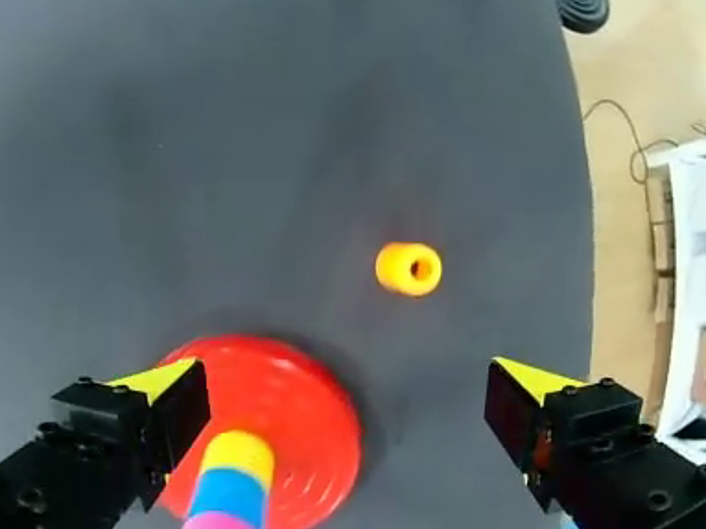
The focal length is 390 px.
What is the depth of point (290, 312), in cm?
26.1
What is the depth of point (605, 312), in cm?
112.8
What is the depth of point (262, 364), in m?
0.236
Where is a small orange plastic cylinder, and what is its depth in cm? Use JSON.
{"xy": [410, 268], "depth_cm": 22.3}
